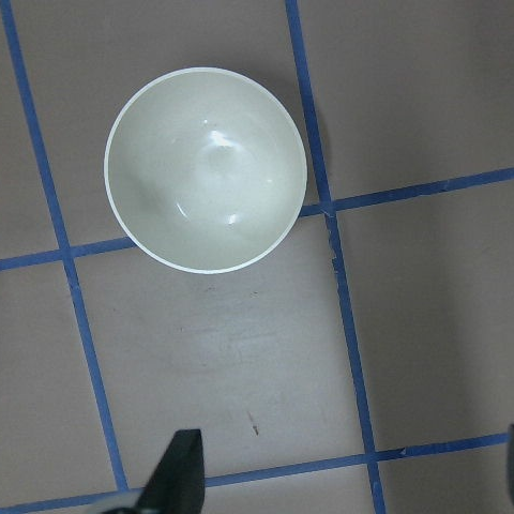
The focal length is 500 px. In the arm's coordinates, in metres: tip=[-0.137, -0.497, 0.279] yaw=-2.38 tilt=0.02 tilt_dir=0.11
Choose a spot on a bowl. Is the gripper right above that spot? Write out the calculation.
Bowl: at (205, 161)
Where the gripper would land: (336, 290)
Gap right in the image ≈ -0.112 m
Gap up in the image ≈ 0.118 m
Image right, in the arm's axes = (cos(yaw), sin(yaw)) = (cos(-2.38), sin(-2.38)) = (-0.724, -0.690)
Image up, in the arm's axes = (-sin(yaw), cos(yaw)) = (0.690, -0.724)
Move = gap right · image right + gap up · image up = -0.112 · (-0.724, -0.690) + 0.118 · (0.690, -0.724) = (0.163, -0.008) m
Target = tip + move = (-0.137, -0.497) + (0.163, -0.008) = (0.026, -0.505) m
Length of the move = √(0.163² + (-0.008)²) = 0.163 m
Lined up (within 0.02 m)? 0.163 ≥ 0.02, so no
